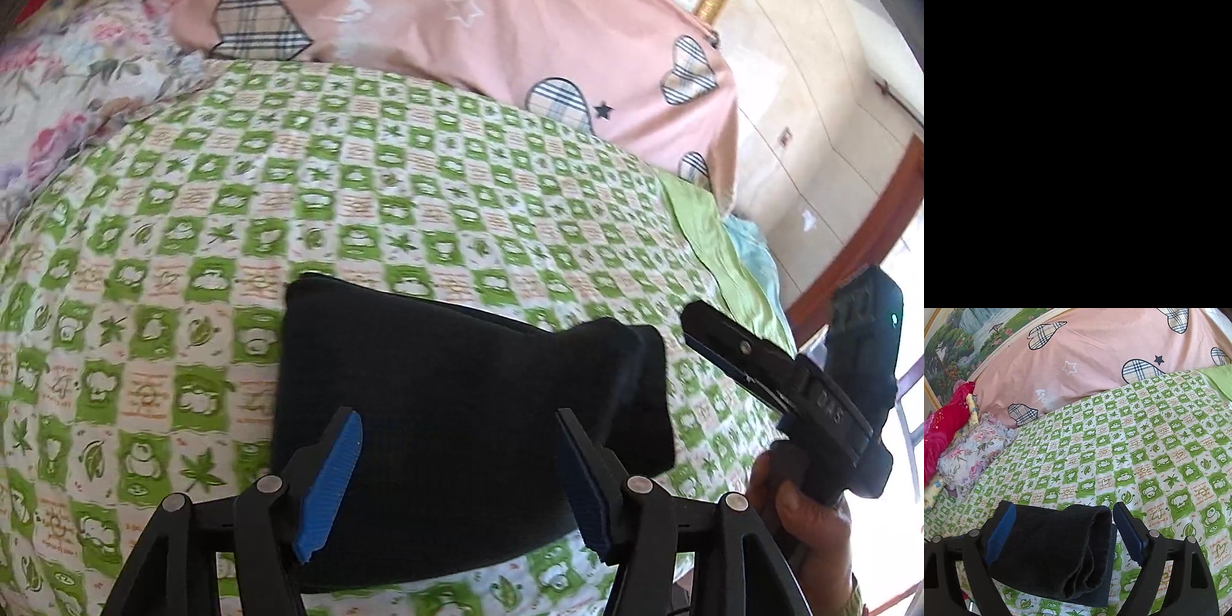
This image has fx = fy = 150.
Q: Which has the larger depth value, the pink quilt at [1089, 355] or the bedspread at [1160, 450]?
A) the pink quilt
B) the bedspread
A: A) the pink quilt
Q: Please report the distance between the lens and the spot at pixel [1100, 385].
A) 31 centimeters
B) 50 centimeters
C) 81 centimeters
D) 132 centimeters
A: B) 50 centimeters
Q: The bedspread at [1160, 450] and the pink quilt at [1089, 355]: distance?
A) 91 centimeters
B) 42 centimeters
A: B) 42 centimeters
